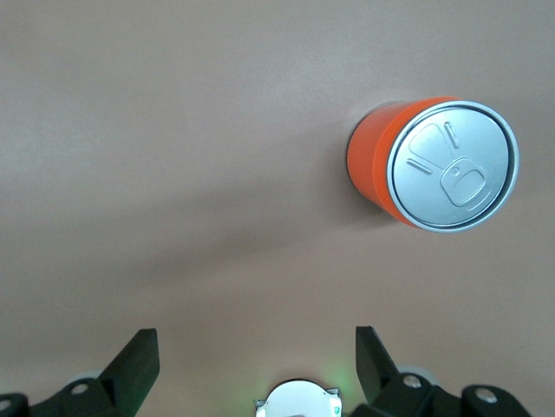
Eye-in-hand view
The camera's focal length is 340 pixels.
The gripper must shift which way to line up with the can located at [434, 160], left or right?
right

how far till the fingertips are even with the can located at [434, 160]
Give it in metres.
0.258

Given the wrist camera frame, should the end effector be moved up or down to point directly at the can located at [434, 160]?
up

